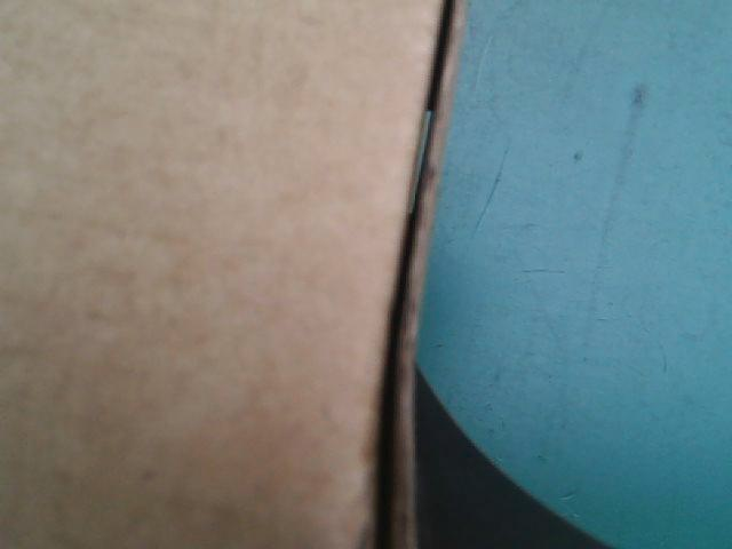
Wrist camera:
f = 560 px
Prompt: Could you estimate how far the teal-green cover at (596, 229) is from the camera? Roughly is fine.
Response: 26 cm

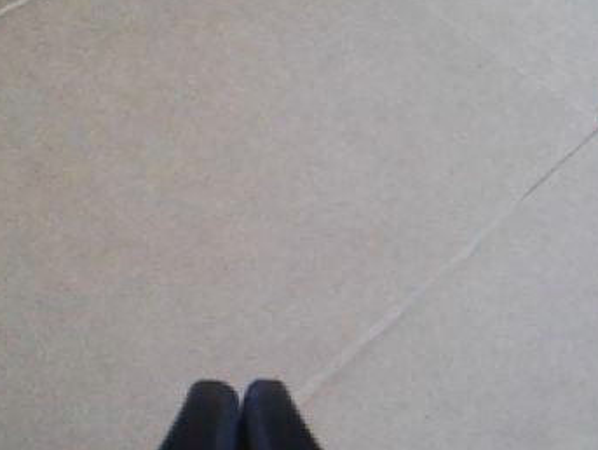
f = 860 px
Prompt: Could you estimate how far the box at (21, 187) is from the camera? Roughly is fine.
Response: 27 cm

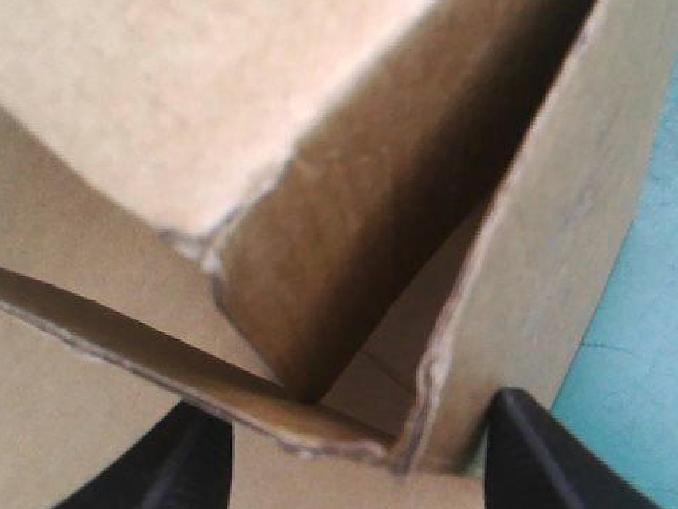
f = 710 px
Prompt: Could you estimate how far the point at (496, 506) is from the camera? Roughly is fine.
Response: 11 cm

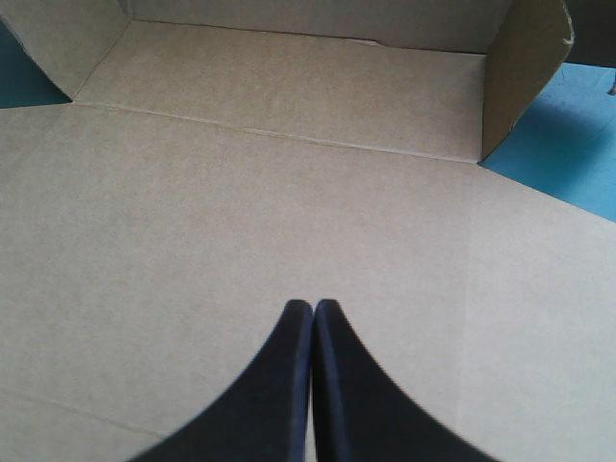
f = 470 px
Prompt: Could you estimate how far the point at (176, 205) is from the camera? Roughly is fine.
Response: 28 cm

